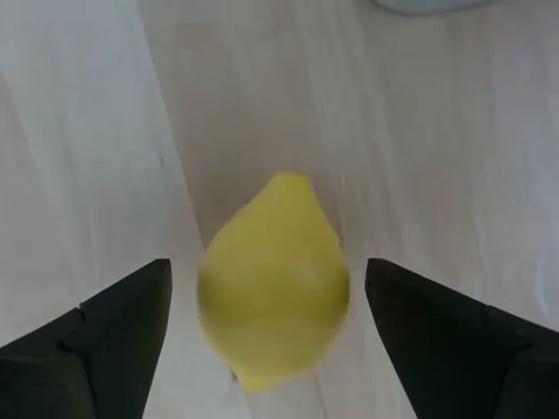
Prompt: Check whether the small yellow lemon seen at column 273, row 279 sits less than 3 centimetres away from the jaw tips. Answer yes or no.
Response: Yes

